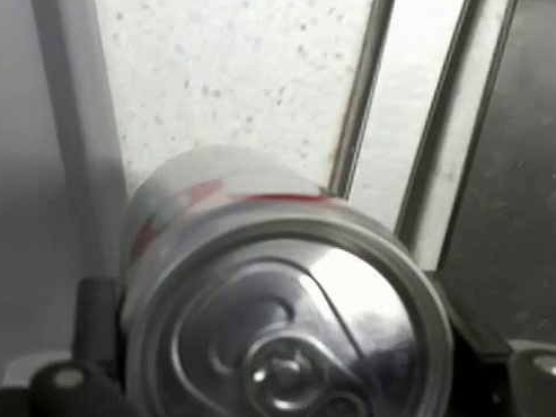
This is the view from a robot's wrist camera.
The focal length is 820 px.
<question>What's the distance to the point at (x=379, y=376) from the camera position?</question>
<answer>15.4 cm</answer>
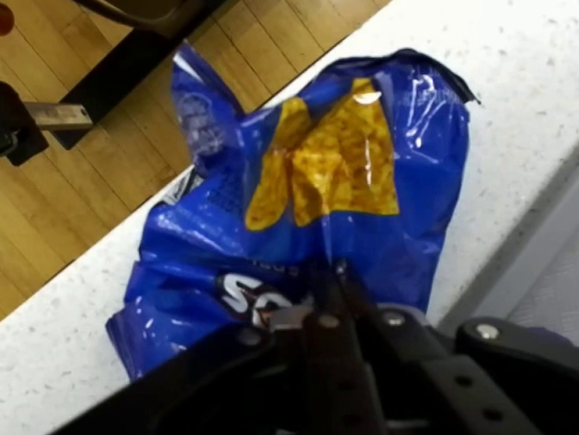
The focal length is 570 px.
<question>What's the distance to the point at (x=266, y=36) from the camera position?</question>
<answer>102.2 cm</answer>
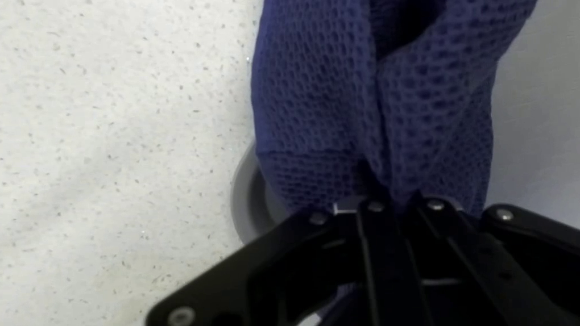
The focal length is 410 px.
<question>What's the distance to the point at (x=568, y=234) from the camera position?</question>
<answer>10.9 cm</answer>
